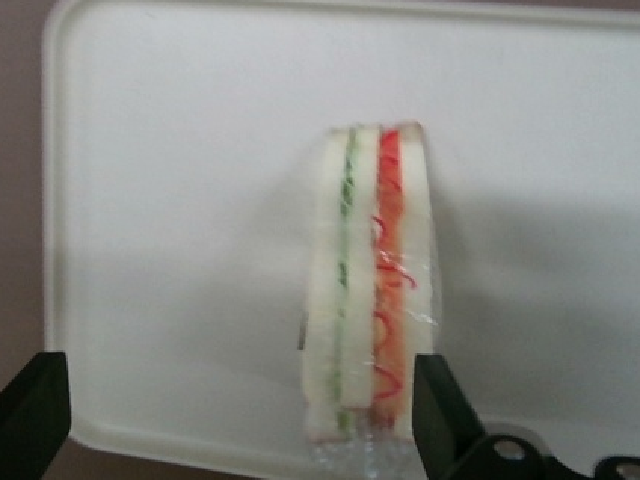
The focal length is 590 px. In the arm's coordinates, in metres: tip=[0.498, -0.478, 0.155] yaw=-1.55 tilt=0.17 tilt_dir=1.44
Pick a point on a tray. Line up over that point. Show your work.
Tray: pixel (598, 139)
Going straight down, the gripper lands at: (310, 234)
Error right in the image ≈ 0.138 m
Error up in the image ≈ 0.050 m
Image right, in the arm's axes = (cos(yaw), sin(yaw)) = (cos(-1.55), sin(-1.55)) = (0.021, -1.000)
Image up, in the arm's axes = (-sin(yaw), cos(yaw)) = (1.000, 0.021)
Move = error right × image right + error up × image up = 0.138 × (0.021, -1.000) + 0.050 × (1.000, 0.021) = (0.053, -0.137) m
New position = tip + move = (0.498, -0.478) + (0.053, -0.137) = (0.551, -0.615) m
Distance to move = √(0.053² + (-0.137)²) = 0.147 m
Lined up to begin with (within 0.02 m)? 0.147 ≥ 0.02, so no
